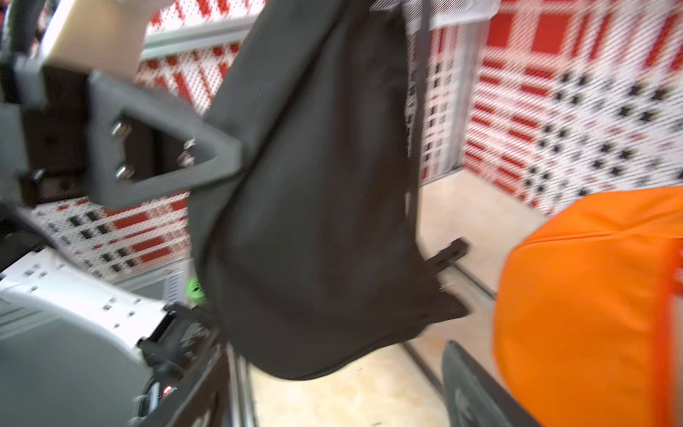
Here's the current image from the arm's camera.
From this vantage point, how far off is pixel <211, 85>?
485 mm.
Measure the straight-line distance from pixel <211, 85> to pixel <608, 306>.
621 mm.
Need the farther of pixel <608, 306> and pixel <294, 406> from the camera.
Pixel <294, 406>.
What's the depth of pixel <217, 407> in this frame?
88 mm.
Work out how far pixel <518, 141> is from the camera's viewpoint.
681 mm.
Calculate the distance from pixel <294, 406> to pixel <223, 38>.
563 mm.
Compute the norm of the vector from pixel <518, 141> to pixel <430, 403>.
601 mm.
